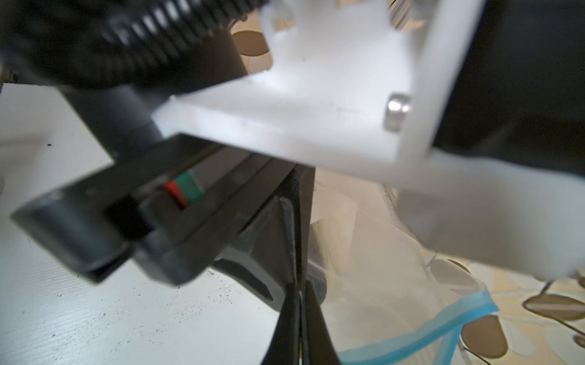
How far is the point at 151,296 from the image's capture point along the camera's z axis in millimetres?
282

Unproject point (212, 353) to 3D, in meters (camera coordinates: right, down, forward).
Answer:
(-0.120, 0.225, 0.280)

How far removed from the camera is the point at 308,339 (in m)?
0.06

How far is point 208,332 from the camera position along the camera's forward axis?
28.8 centimetres

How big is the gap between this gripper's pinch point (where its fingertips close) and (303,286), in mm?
10

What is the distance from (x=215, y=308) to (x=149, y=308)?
0.08 m

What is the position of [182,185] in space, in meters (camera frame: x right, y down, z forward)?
(-0.030, 0.002, 0.052)

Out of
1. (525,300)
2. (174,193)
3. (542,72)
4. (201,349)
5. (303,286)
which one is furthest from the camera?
(525,300)

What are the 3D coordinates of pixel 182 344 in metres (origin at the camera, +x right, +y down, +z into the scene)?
(-0.156, 0.207, 0.273)

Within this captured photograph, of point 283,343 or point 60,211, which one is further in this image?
point 283,343

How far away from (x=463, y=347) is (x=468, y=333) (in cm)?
3.4

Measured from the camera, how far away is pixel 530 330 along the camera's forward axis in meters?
0.36

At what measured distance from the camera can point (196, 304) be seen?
0.30 metres

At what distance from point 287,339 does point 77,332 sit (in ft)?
1.12

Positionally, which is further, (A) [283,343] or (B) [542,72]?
(A) [283,343]

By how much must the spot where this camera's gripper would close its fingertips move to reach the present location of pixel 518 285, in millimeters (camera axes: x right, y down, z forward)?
(387, 130, 271)

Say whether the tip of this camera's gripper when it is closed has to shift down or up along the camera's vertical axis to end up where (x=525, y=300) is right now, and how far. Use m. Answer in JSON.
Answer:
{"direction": "down", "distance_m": 0.151}

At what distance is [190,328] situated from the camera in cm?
28.3

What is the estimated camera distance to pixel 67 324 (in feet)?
0.80

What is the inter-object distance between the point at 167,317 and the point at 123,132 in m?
0.32

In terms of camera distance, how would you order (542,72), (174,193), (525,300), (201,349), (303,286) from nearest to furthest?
(542,72) → (174,193) → (303,286) → (201,349) → (525,300)

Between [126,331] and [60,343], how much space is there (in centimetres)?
6.0

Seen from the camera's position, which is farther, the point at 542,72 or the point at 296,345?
the point at 296,345

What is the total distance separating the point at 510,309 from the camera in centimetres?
37.7

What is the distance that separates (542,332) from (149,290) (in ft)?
2.05

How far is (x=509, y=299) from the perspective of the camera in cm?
37.7

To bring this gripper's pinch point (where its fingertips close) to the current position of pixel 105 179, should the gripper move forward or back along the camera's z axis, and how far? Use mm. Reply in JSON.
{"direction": "back", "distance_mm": 52}
